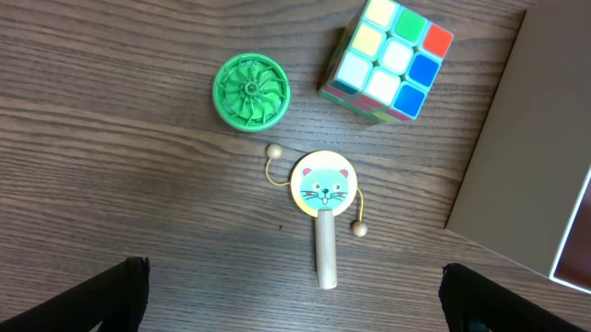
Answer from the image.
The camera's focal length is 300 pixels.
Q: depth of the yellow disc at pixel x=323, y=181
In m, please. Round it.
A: It's 0.22 m away.
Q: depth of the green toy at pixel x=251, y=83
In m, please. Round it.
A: It's 0.20 m away.
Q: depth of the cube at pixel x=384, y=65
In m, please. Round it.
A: It's 0.17 m away.
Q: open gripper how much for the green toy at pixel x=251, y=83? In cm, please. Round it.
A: Probably around 5 cm.
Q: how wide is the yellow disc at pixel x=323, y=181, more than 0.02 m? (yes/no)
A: Yes.
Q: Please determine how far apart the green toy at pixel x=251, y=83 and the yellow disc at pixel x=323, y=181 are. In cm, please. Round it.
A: ~9 cm
